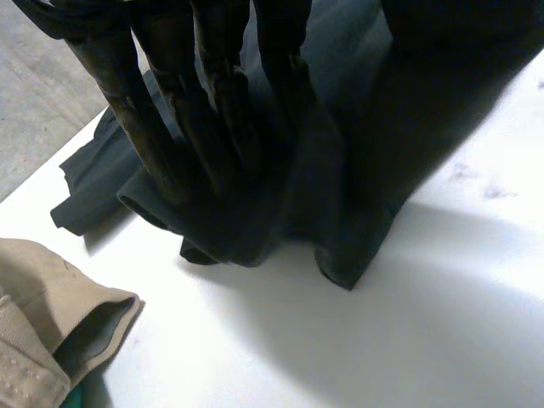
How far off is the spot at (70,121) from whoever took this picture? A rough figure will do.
0.61 meters.
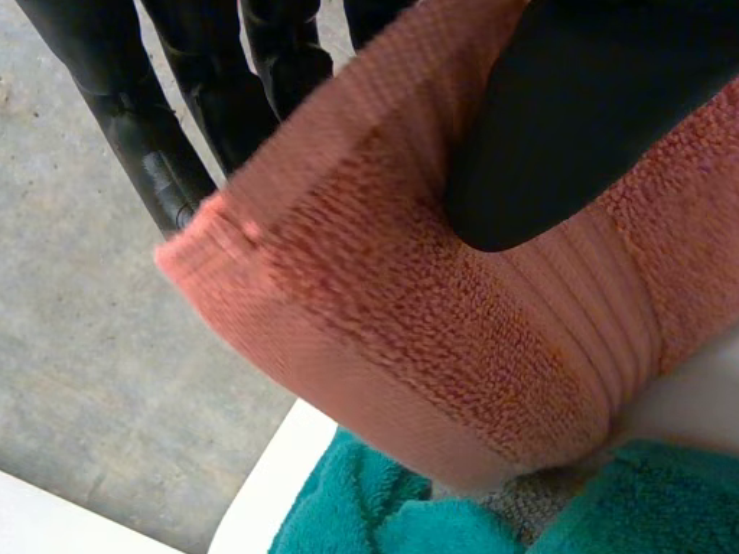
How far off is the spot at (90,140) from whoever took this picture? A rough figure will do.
0.55 meters.
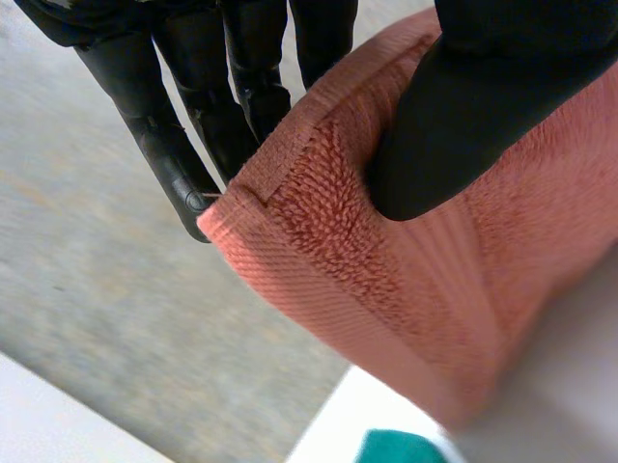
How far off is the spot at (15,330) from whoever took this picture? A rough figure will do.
0.58 meters.
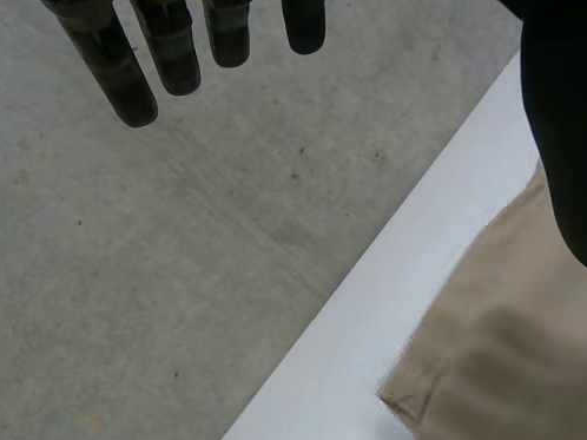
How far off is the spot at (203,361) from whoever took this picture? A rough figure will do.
0.61 meters.
